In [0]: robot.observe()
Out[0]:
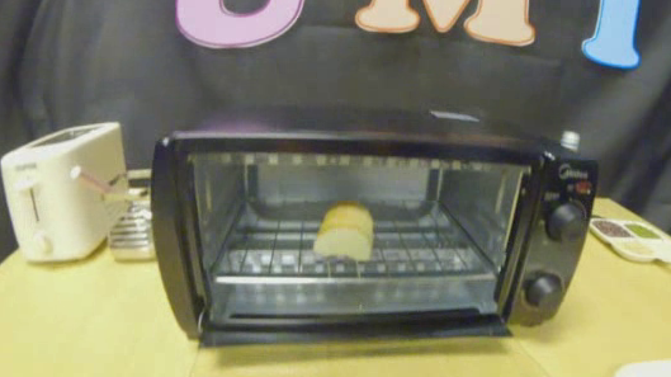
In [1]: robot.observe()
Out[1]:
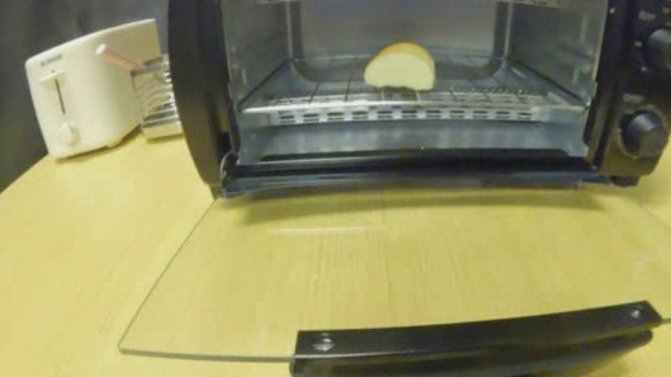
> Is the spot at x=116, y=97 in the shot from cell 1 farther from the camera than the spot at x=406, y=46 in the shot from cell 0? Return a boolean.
False
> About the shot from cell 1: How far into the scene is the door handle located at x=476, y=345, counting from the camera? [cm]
12 cm
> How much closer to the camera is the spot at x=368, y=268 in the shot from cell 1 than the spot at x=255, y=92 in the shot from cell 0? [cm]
53 cm
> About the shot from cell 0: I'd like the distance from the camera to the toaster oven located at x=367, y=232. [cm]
34 cm
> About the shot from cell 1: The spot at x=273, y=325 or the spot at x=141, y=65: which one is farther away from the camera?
The spot at x=141, y=65
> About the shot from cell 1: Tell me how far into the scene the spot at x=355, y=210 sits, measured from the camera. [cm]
27 cm
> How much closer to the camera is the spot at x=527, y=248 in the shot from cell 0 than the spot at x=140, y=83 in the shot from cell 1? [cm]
11 cm
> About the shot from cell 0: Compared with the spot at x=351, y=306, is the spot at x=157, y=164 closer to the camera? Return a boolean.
True
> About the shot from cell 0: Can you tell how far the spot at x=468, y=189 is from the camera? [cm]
40 cm
